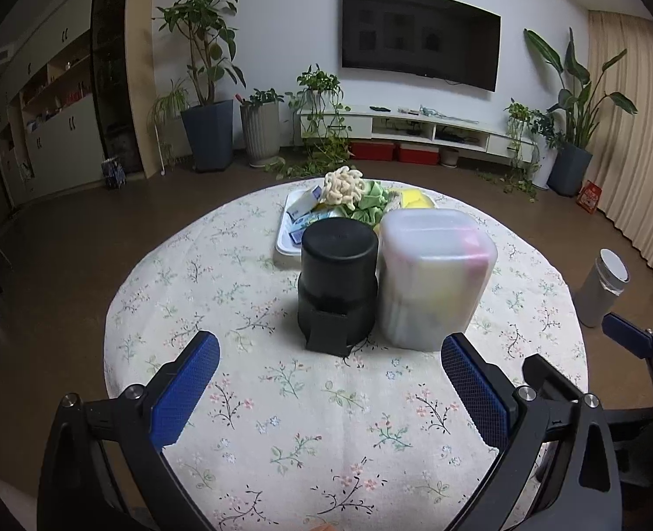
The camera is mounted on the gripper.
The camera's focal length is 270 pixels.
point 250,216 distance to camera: 0.5 meters
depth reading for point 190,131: 1.6 meters
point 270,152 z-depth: 1.8 meters
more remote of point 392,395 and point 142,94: Point 142,94
